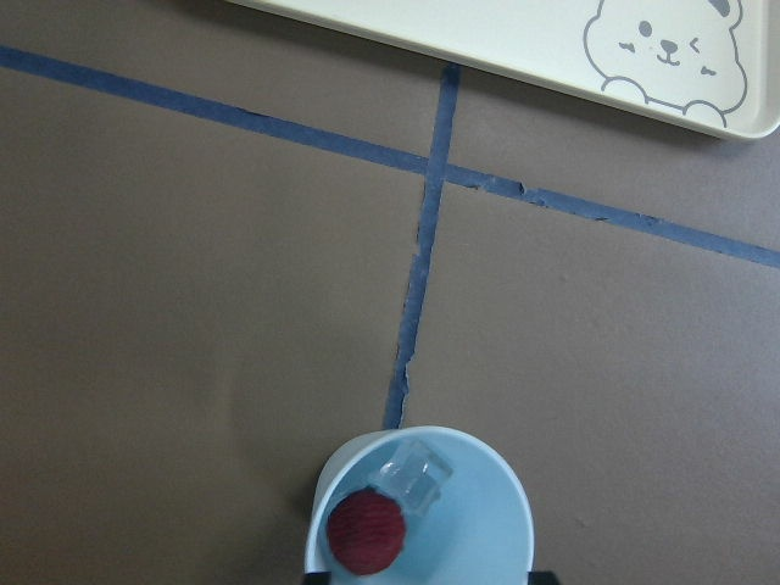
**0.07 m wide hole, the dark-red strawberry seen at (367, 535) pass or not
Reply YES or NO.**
YES.

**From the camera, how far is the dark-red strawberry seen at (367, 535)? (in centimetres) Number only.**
22.4

